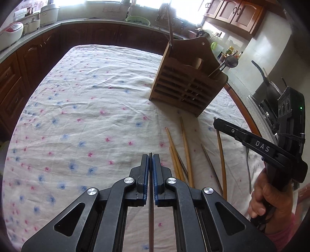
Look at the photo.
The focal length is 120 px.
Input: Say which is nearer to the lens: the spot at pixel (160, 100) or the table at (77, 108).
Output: the table at (77, 108)
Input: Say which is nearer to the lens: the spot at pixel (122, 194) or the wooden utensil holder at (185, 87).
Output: the spot at pixel (122, 194)
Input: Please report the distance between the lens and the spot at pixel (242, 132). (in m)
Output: approximately 0.128m
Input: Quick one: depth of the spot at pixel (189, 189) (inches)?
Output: approximately 2.5in
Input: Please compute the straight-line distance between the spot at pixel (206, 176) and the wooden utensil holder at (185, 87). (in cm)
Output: approximately 19.3cm
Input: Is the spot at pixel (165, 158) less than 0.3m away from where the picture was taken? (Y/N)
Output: Y
